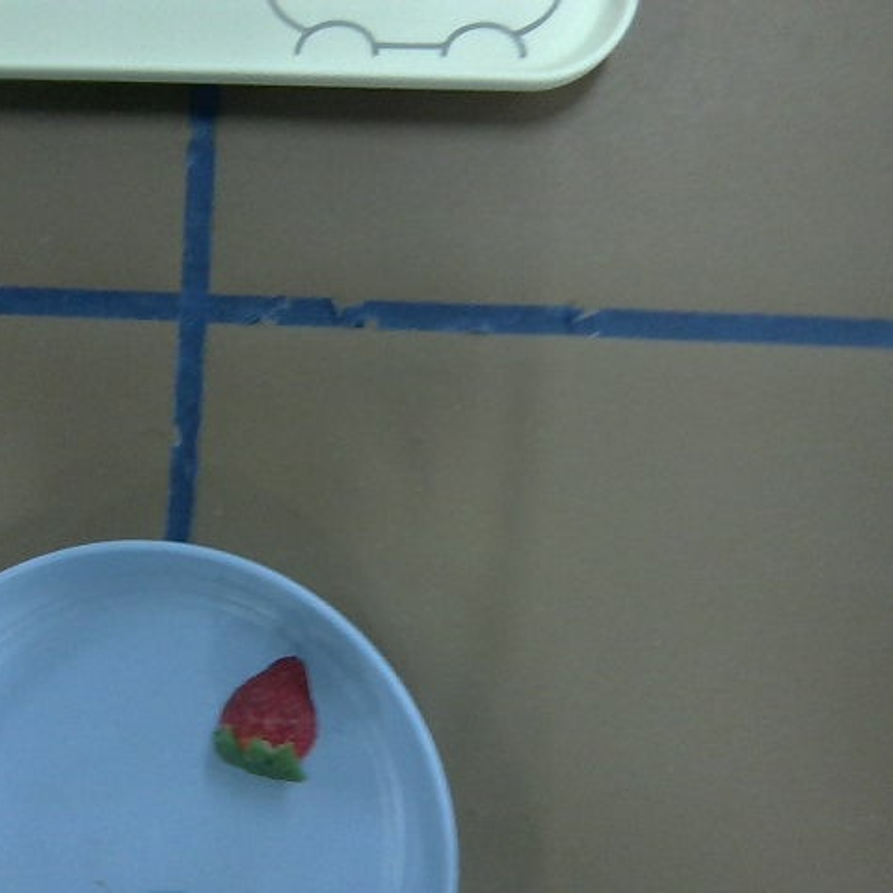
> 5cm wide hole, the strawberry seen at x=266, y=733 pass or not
yes
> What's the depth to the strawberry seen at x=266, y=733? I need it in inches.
approx. 11.0in
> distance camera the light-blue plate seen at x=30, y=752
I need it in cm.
approx. 29.2cm
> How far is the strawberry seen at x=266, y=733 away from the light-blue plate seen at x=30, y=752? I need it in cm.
approx. 8.4cm
